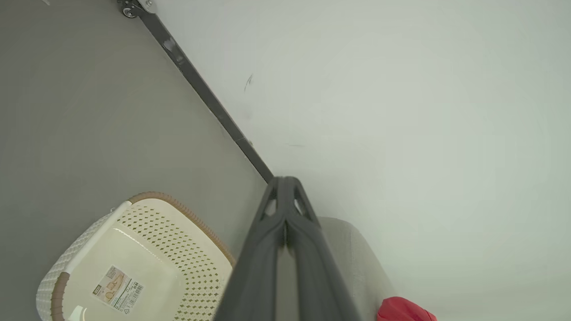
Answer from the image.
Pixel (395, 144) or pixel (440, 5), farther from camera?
pixel (395, 144)
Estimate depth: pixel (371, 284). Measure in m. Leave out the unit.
0.714
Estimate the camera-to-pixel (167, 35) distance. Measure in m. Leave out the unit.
0.696
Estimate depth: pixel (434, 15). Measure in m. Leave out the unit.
0.567
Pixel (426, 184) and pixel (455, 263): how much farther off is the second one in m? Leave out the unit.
0.267
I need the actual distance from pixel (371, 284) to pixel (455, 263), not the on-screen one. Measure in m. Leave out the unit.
0.733
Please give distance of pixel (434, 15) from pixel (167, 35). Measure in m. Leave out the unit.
0.719
